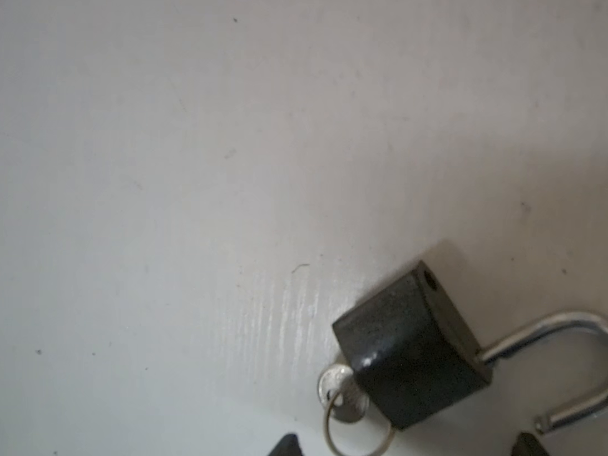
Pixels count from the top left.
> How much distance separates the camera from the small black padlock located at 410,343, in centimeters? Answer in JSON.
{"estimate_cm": 8.2}
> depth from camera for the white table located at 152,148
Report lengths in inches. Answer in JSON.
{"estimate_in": 5.3}
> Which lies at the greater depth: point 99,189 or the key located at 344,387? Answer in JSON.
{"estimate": "point 99,189"}
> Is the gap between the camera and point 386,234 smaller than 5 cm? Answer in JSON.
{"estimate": false}
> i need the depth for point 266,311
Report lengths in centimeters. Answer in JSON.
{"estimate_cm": 12.0}
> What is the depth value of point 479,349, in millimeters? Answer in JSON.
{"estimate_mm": 86}
